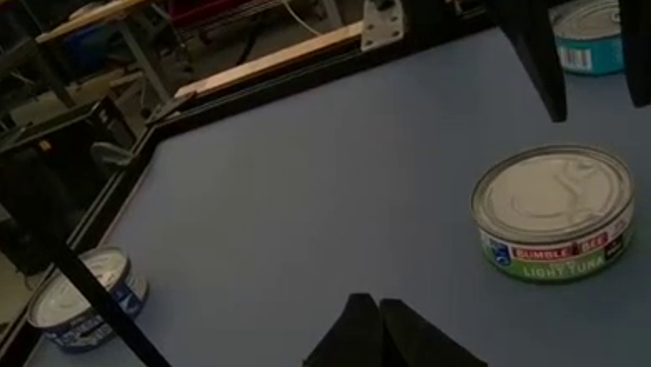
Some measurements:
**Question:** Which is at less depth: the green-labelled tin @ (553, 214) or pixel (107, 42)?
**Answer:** The green-labelled tin @ (553, 214)

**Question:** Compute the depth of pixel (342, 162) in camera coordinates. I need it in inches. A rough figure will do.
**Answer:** 19 in

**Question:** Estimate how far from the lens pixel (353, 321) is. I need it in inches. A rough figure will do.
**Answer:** 4 in

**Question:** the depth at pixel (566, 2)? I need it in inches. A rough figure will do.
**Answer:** 22 in

